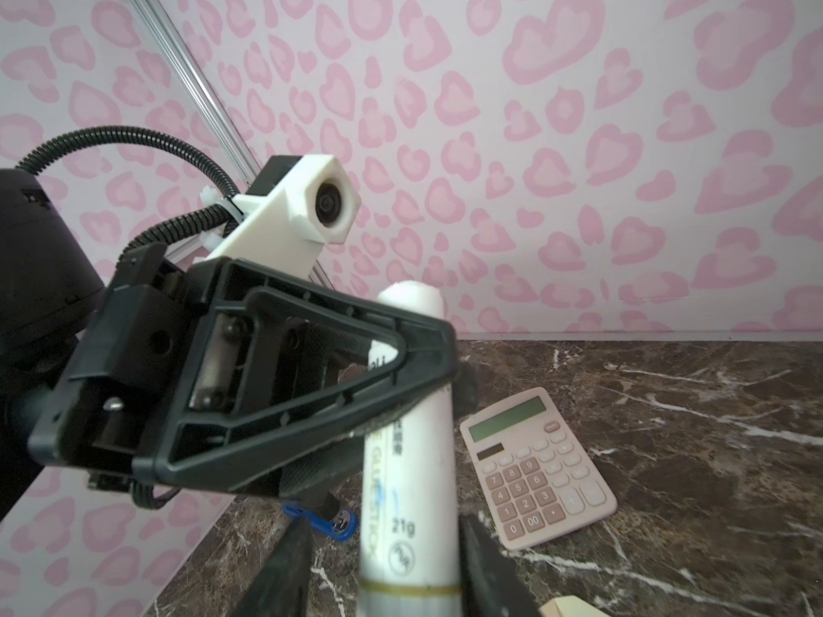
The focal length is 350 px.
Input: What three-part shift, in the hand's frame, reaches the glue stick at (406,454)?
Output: right by 0.3 in; up by 0.7 in; forward by 0.1 in
